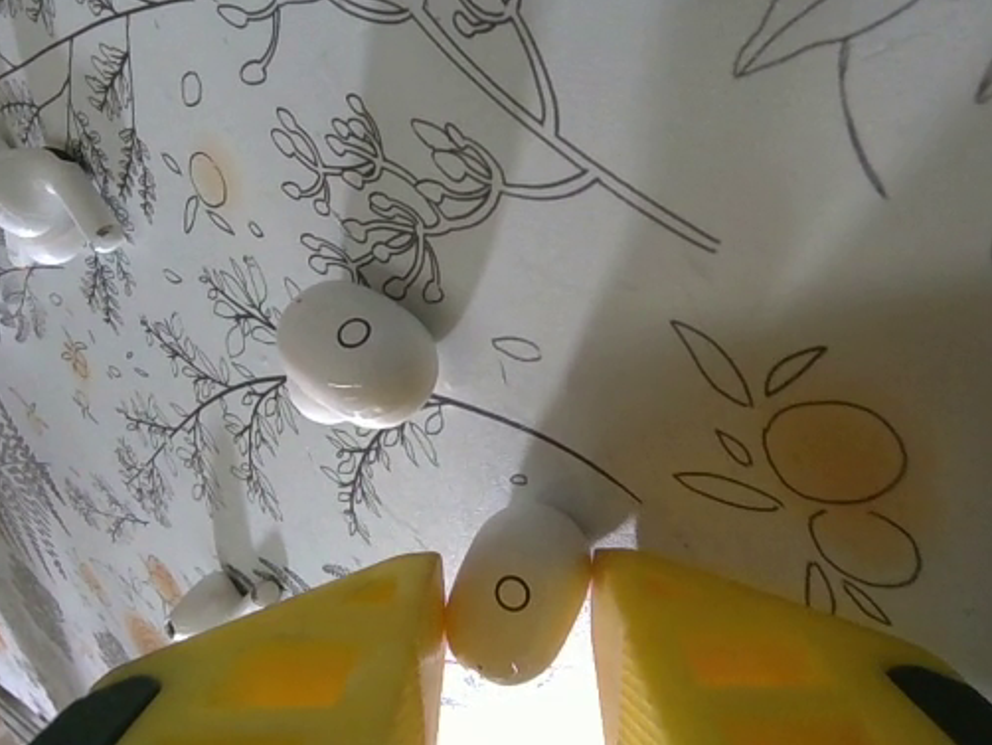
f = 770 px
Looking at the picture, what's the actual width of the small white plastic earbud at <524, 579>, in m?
0.014
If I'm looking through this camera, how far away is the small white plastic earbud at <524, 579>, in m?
0.086
